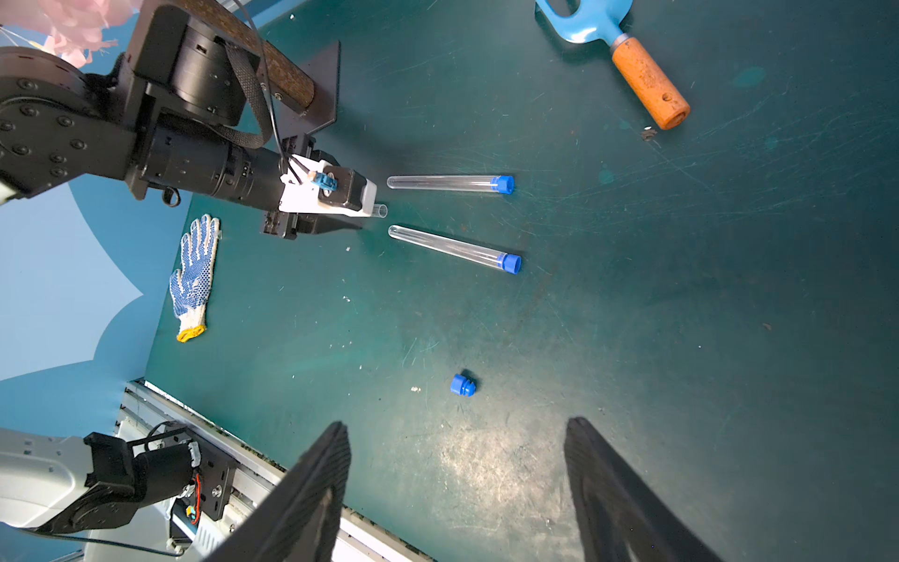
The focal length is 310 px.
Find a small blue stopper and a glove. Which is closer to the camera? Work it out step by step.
Small blue stopper: pixel (463, 387), depth ≈ 29.0 cm
Glove: pixel (192, 279), depth ≈ 58.5 cm
Comparison: 29.0 < 58.5
Answer: small blue stopper
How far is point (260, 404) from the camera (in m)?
0.434
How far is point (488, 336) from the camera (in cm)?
29.8
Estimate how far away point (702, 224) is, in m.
0.235
